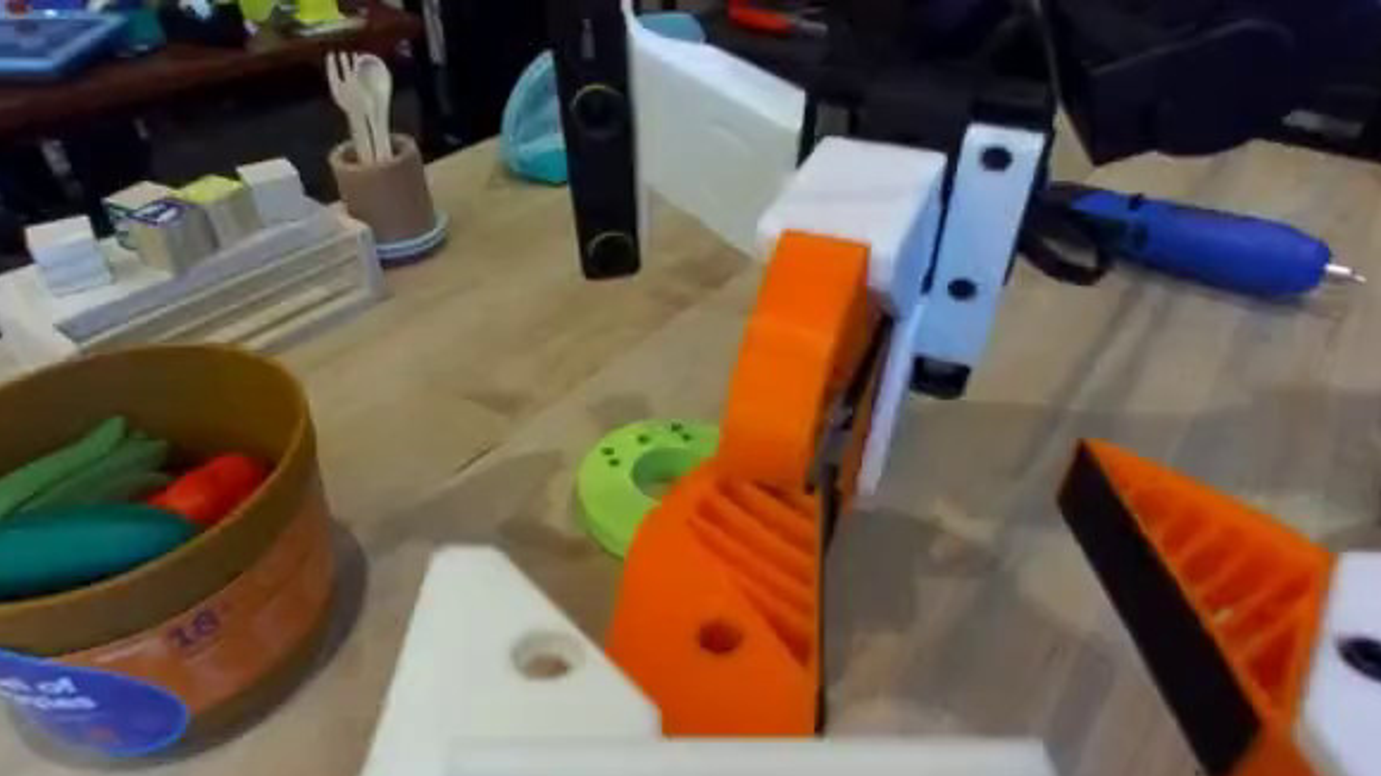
The physical width of the blue screwdriver comes out to 4.3 centimetres.
The camera is separated from the brown bucket by 27.4 centimetres.
distance from the blue screwdriver at (1251, 258) to the brown bucket at (141, 658) is roughly 62.9 centimetres
